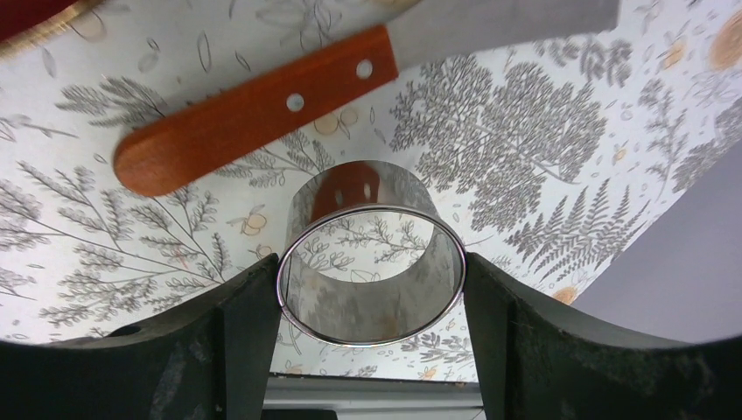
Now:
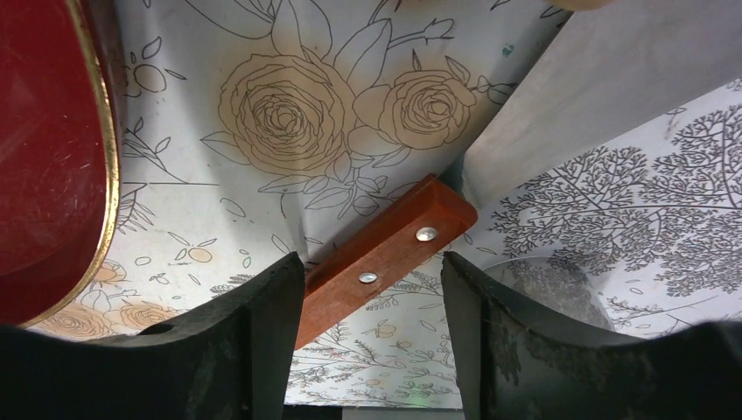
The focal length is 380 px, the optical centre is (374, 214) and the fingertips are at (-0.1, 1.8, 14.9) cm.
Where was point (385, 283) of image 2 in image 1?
[296, 121]
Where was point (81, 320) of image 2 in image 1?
out of view
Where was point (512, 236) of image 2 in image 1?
[402, 126]
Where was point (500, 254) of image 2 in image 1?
[388, 143]
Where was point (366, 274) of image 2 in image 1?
[295, 95]
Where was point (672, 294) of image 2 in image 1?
[473, 227]
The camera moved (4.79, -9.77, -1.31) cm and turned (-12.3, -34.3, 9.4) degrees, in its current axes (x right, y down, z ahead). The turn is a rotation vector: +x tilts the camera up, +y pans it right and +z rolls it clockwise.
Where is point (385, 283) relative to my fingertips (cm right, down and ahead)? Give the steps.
Same point in image 1: (296, 121)
Lens distortion: small
With the camera's turn undone = (296, 121) rotated by (12.3, 34.3, -9.4) degrees = (511, 15)
Parallax in y = 15 − 283 = -268 px
Pixels from centre = 15 − 214 = -199 px
Depth = (focal length × move down − pixels from centre × move ahead) / parallax = (380 × (-9.77) − (-199) × (-1.31)) / (-268) = (-3712.6 − 260.69) / (-268) = -3973.29 / (-268) = 14.8 cm
Right of the camera = (x − centre x) × depth / focal length = (385 − 374) × 14.8 / 380 = 0.4 cm
Down from the camera = (y − centre y) × depth / focal length = (283 − 214) × 14.8 / 380 = 2.7 cm
From the fingertips = (right, down, depth) − fingertips = (0.4, 2.7, 14.8) − (-0.1, 1.8, 14.9) = (0.5, 0.9, -0.1) cm
If I closed now, would that point be between the fingertips? yes
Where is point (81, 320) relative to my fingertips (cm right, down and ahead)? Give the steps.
Same point in image 1: out of view, so can't triangulate
Estimated depth ≈ 18.9 cm
Right of the camera ≈ -14.8 cm
Down from the camera ≈ 5.4 cm
From the fingertips = (right, down, depth) − fingertips = (-14.8, 5.4, 18.9) − (-0.1, 1.8, 14.9) = (-14.7, 3.6, 4.0) cm
If I closed now, would that point be between the fingertips? no
